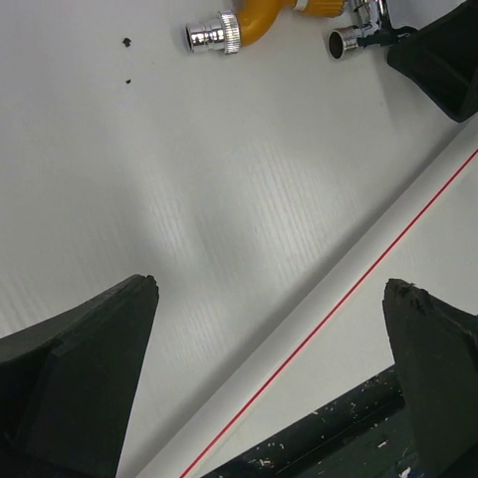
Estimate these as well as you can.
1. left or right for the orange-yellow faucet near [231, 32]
Left, as far as I can tell.
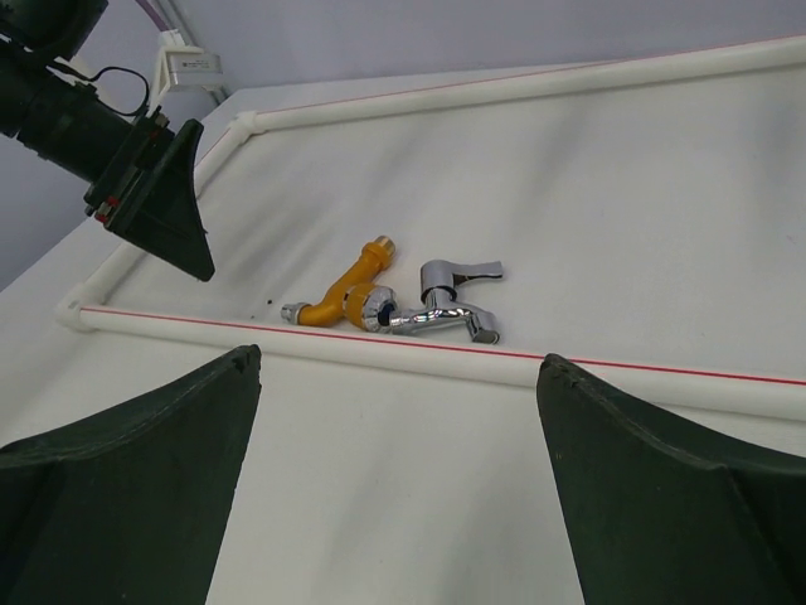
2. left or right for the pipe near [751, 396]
Right, as far as I can tell.
